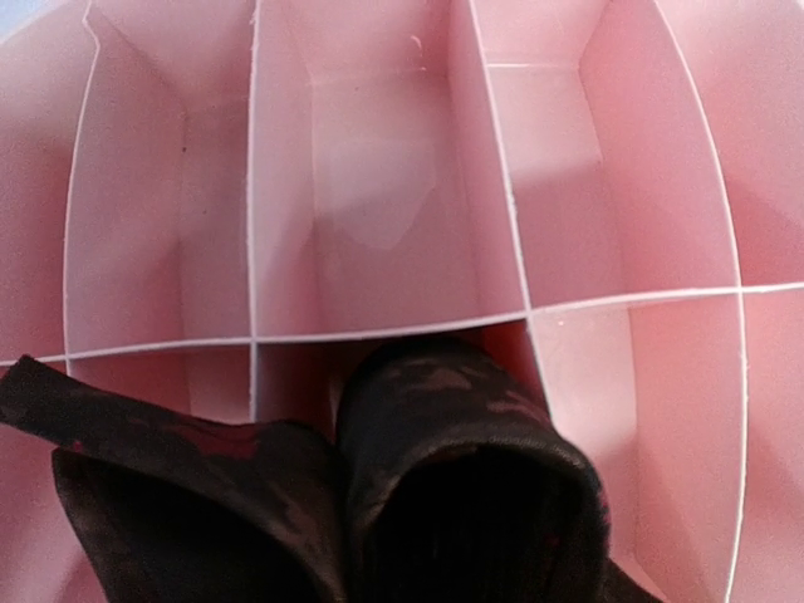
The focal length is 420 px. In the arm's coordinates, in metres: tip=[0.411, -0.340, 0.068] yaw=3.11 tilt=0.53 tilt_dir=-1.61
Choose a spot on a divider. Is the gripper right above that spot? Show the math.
Divider: pixel (643, 377)
Spot straight below the gripper: (418, 467)
Offset right in the image ≈ 0.089 m
Offset up in the image ≈ 0.032 m
Image right, in the arm's axes = (cos(yaw), sin(yaw)) = (cos(3.11), sin(3.11)) = (-1.000, 0.032)
Image up, in the arm's axes = (-sin(yaw), cos(yaw)) = (-0.032, -1.000)
Move = offset right × image right + offset up × image up = 0.089 × (-1.000, 0.032) + 0.032 × (-0.032, -1.000) = (-0.090, -0.029) m
New position = tip + move = (0.411, -0.340) + (-0.090, -0.029) = (0.321, -0.369) m
Length of the move = √((-0.090)² + (-0.029)²) = 0.095 m
Lined up (within 0.02 m)? 0.095 ≥ 0.02, so no
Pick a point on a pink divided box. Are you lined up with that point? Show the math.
Pink divided box: pixel (216, 219)
Spot straight below the gripper: (418, 467)
Offset right in the image ≈ -0.080 m
Offset up in the image ≈ 0.096 m
Image right, in the arm's axes = (cos(yaw), sin(yaw)) = (cos(3.11), sin(3.11)) = (-1.000, 0.032)
Image up, in the arm's axes = (-sin(yaw), cos(yaw)) = (-0.032, -1.000)
Move = offset right × image right + offset up × image up = -0.080 × (-1.000, 0.032) + 0.096 × (-0.032, -1.000) = (0.077, -0.099) m
New position = tip + move = (0.411, -0.340) + (0.077, -0.099) = (0.488, -0.439) m
Length of the move = √(0.077² + (-0.099)²) = 0.125 m
Lined up (within 0.02 m)? 0.125 ≥ 0.02, so no
